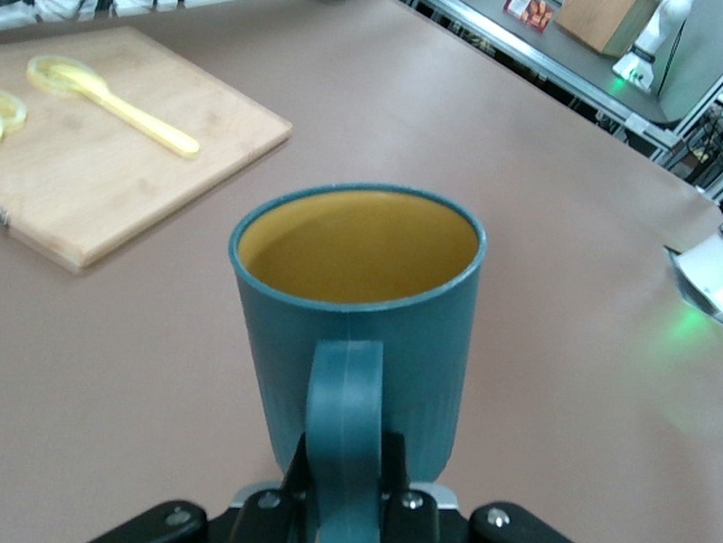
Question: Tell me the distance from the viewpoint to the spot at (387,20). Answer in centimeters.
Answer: 122.5 cm.

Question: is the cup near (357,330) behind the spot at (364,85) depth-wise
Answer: No.

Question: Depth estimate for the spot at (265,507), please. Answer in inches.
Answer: 4.5 in.

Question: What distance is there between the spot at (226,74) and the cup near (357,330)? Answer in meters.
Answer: 0.642 m.

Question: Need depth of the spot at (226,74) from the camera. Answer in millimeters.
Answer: 677 mm.

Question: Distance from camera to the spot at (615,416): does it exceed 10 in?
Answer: Yes.

